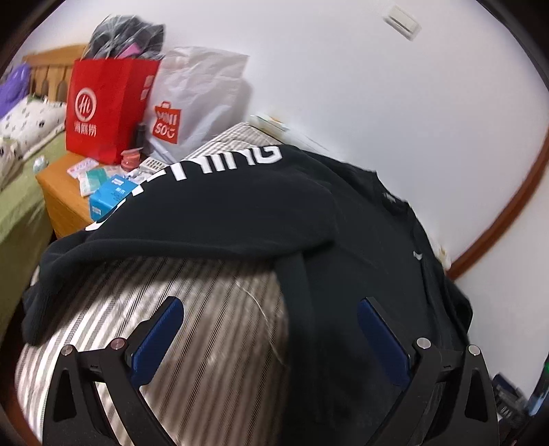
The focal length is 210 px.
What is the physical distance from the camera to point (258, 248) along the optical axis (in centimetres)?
18.3

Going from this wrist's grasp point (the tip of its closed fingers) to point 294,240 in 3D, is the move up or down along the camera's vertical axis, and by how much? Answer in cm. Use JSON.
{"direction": "up", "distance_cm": 3.2}

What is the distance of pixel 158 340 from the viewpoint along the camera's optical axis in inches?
2.92

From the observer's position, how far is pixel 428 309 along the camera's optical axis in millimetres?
316

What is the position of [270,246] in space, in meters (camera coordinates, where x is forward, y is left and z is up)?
(0.190, 0.001, -0.008)

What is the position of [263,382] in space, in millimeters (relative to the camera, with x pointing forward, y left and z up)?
(127, 6, -104)

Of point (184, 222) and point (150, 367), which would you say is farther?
point (184, 222)

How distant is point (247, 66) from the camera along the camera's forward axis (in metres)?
0.41

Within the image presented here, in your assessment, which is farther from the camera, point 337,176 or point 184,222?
point 337,176

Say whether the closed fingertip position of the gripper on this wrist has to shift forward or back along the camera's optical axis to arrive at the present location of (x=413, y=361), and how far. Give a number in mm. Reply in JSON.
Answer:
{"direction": "back", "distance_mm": 76}

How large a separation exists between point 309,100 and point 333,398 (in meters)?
0.59

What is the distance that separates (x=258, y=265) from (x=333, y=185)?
301mm

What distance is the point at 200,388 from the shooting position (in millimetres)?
105

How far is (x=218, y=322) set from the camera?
0.472ft

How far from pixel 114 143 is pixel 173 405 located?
52.0 cm

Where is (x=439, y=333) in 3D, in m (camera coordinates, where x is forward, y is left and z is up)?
(0.271, -0.316, -0.179)

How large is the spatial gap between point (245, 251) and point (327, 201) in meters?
0.17

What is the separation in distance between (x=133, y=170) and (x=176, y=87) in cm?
21.8

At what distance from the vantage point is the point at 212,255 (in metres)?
0.16

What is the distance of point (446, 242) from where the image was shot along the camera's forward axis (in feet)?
2.04

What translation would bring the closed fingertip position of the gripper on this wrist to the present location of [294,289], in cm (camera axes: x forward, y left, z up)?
(3.9, -2.0, -0.7)

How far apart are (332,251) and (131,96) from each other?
522 millimetres

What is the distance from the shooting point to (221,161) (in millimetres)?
290

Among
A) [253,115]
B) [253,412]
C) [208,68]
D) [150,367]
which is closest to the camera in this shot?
[150,367]

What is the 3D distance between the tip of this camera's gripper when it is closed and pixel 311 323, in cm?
4.8

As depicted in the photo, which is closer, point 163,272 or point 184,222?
point 163,272

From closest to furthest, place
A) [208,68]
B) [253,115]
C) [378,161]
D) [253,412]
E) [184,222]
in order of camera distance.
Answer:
1. [253,412]
2. [184,222]
3. [208,68]
4. [253,115]
5. [378,161]
